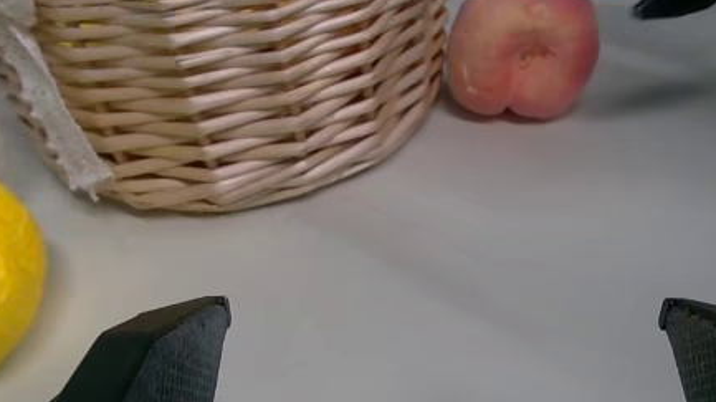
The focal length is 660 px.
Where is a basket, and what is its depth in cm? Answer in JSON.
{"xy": [242, 27], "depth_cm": 20.8}
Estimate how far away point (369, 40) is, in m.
0.234
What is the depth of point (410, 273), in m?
0.223
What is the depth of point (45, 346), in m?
0.204
